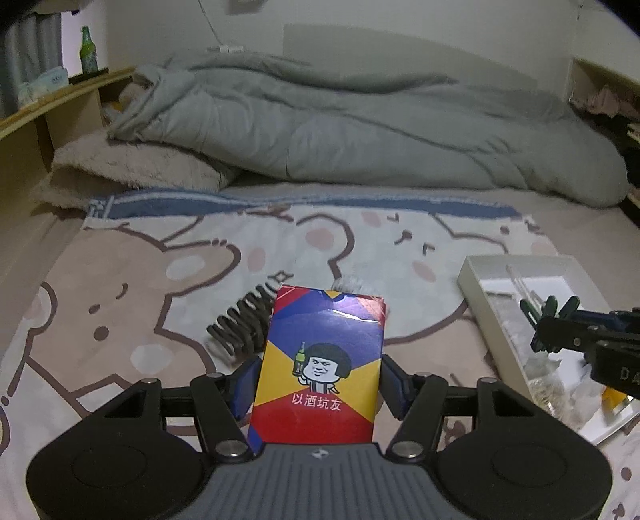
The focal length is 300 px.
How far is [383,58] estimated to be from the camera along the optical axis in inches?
33.58

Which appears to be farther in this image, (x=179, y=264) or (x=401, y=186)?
(x=401, y=186)

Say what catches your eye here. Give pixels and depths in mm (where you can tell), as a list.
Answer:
- card box [324, 360]: 135 mm
- green clip [548, 308]

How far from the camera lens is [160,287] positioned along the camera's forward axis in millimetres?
401

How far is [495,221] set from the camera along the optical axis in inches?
21.77

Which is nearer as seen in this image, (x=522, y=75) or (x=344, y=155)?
(x=344, y=155)

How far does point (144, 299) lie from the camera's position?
381mm

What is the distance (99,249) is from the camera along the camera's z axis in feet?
1.382

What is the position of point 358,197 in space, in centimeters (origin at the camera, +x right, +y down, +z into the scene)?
(7.9, -19.5, 59.2)

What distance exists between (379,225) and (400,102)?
0.484 meters

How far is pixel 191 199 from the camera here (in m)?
0.522

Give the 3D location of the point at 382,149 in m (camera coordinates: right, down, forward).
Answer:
(0.145, -0.334, 0.631)

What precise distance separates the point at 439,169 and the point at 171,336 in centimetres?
67.5

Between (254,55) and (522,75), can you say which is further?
(522,75)

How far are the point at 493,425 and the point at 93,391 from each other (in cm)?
37.9

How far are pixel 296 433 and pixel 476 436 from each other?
82 millimetres

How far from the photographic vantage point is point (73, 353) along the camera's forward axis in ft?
0.946

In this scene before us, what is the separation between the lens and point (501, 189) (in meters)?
0.710
